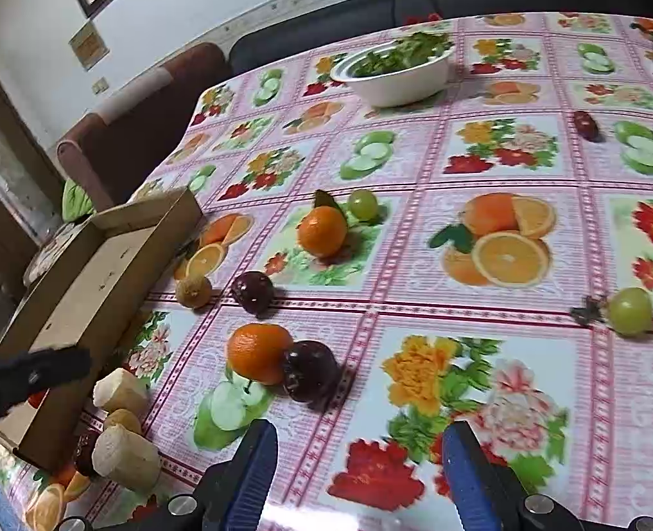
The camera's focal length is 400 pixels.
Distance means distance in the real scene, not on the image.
### Now find how far the spot at pixel column 510, row 23 is from the spot at pixel column 131, row 110. A rough figure will do.
1436 millimeters.

### Would the spot at pixel column 232, row 67 be farther from the viewpoint than the spot at pixel column 137, row 494?
Yes.

### Estimate the camera's range to the spot at pixel column 510, row 23. A rough figure will do.
461 millimeters.

### I'd like to know which is nearer the camera: the spot at pixel column 131, row 110 or the spot at pixel column 621, row 54.
The spot at pixel column 621, row 54.

### need distance the spot at pixel column 137, row 494 to the spot at pixel column 232, row 67
A rough figure will do.
1856 millimeters.

